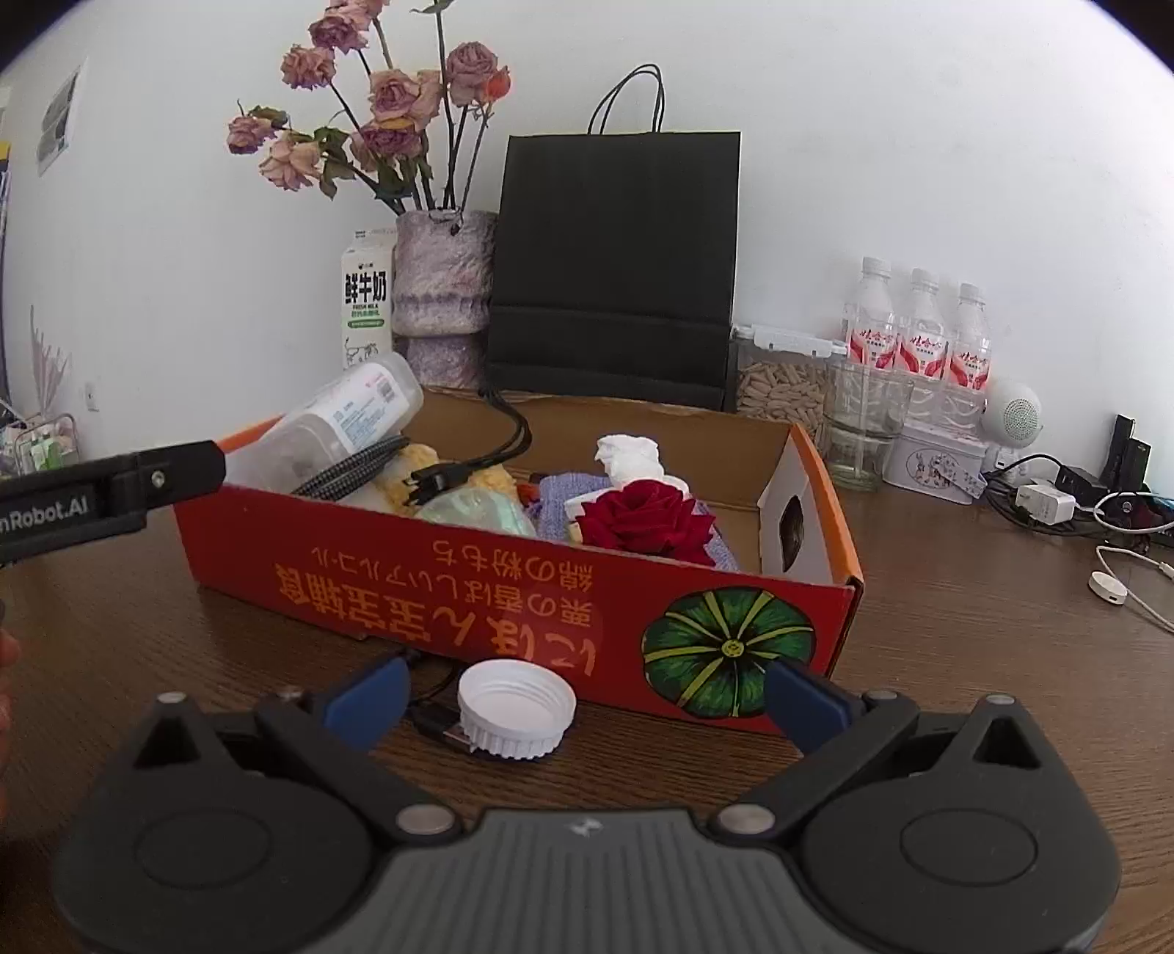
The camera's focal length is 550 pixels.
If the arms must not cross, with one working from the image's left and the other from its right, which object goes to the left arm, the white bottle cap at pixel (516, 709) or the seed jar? the white bottle cap
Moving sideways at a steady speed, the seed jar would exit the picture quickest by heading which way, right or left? right
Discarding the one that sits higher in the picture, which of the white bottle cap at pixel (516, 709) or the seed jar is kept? the white bottle cap
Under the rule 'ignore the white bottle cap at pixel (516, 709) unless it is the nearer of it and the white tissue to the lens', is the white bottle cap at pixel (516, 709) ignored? no
